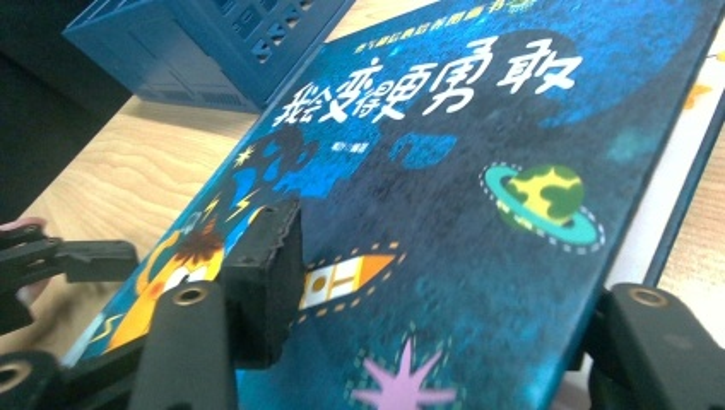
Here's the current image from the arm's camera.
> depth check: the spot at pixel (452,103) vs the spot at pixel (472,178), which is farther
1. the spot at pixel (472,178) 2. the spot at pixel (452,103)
2
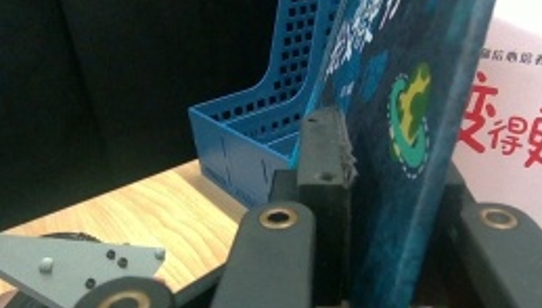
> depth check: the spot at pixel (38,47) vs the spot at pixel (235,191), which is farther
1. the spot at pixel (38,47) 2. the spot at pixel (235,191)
1
